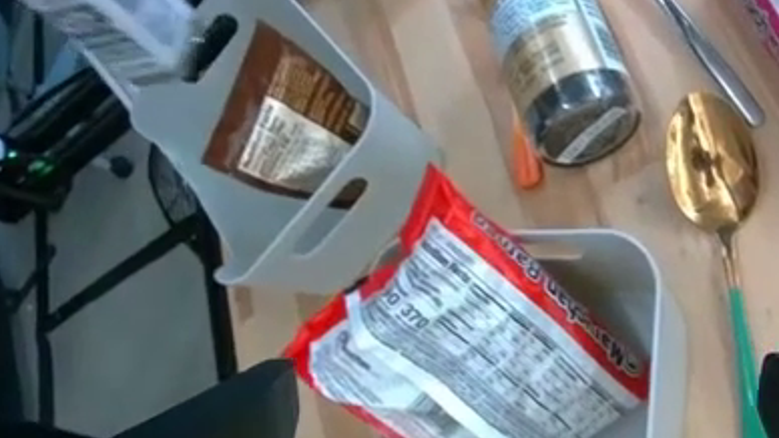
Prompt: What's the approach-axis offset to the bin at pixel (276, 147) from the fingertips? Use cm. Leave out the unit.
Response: 24.7

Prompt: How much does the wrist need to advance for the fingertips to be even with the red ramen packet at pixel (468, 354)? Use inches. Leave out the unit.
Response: 5.9

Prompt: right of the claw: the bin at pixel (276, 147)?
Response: No.

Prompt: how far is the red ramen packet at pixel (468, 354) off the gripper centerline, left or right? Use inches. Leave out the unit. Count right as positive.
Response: -0.6

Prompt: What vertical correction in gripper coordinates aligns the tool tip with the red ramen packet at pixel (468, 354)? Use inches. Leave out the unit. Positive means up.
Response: -2.7

